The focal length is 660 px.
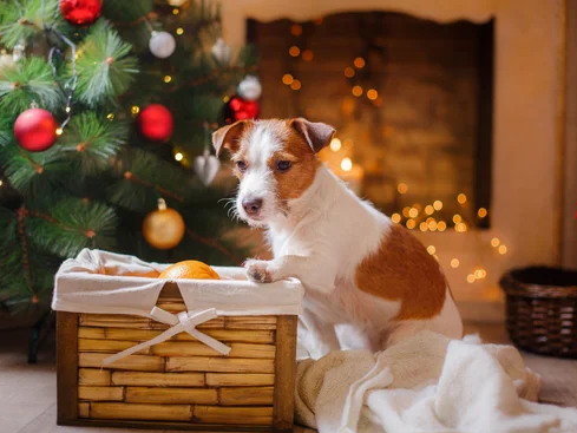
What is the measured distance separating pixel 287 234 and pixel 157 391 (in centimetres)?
61

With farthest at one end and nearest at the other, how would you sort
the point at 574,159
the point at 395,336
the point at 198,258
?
the point at 574,159 → the point at 198,258 → the point at 395,336

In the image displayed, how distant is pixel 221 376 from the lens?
168cm

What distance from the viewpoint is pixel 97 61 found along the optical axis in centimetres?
222

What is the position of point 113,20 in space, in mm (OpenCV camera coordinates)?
(-656, -736, 2466)

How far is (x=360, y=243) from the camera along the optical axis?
2.05m

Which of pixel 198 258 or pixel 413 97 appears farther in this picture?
pixel 413 97

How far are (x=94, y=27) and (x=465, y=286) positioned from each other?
7.43 feet

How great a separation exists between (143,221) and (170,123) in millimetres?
387

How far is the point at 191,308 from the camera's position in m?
1.66

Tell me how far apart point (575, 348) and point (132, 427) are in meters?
1.79

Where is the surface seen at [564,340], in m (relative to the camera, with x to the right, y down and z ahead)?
(1.09, 0.49, 2.63)

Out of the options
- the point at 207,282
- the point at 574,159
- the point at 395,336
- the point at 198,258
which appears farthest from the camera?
the point at 574,159

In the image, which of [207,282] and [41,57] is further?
[41,57]

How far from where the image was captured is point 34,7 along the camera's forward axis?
2273mm

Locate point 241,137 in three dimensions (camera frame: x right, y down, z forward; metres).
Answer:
(-0.15, -0.24, 2.03)

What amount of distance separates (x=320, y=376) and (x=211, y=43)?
1.53 m

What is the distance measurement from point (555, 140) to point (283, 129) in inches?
81.2

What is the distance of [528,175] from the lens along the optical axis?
349 cm

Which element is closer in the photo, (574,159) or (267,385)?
(267,385)

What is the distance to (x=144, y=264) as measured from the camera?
6.78 feet

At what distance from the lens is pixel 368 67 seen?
359cm

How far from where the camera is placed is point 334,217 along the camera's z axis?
200 centimetres
